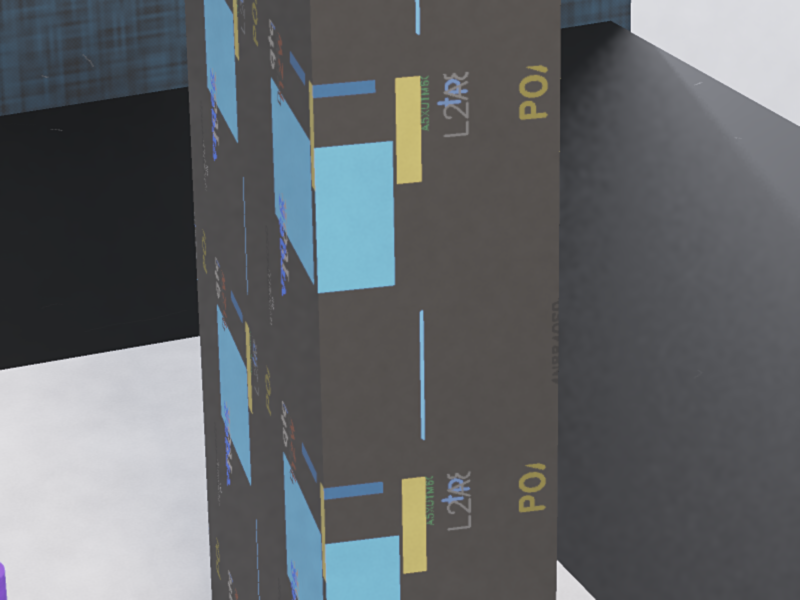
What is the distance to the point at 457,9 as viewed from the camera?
650mm

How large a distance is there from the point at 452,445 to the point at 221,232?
142 millimetres

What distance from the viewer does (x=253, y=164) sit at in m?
0.741

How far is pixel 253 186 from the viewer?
0.744 metres

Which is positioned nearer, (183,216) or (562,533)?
(562,533)

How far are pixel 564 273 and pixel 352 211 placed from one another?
1.641ft

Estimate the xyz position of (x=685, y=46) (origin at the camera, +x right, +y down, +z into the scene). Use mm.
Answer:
(320, -284, 3266)

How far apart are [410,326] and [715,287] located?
480mm

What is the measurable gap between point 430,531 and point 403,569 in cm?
1.2

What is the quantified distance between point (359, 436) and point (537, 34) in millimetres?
104

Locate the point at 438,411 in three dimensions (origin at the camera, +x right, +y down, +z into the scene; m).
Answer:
(0.009, 0.026, 0.686)

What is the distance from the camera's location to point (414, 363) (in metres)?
0.680

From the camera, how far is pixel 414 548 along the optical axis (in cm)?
69.9

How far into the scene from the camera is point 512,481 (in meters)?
0.698

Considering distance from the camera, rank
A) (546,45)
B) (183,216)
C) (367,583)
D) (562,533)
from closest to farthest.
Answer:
(546,45) → (367,583) → (562,533) → (183,216)

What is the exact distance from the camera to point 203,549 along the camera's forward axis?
94.3 cm

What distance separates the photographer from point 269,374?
0.750 metres

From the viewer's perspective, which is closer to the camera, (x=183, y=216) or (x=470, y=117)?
(x=470, y=117)

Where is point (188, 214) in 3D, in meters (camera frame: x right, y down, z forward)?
(-0.089, -0.036, 1.223)

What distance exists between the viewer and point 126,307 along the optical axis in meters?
1.131

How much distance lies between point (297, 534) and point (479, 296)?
0.301 feet

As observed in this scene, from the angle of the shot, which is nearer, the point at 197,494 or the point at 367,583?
the point at 367,583

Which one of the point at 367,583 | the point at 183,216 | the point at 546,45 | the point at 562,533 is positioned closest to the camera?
the point at 546,45
